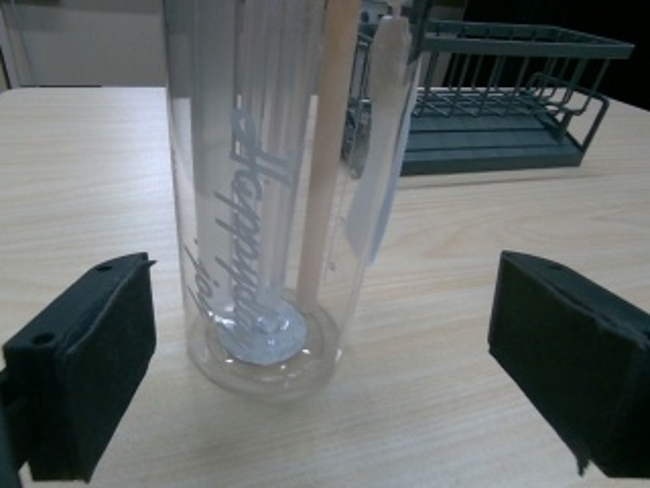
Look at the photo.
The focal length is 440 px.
| the point at [380, 259] depth estimate | 265mm |
| camera depth of the point at [169, 216] | 268mm |
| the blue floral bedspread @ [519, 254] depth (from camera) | not found |
| the rack @ [508, 112] distance from lens | 446mm |
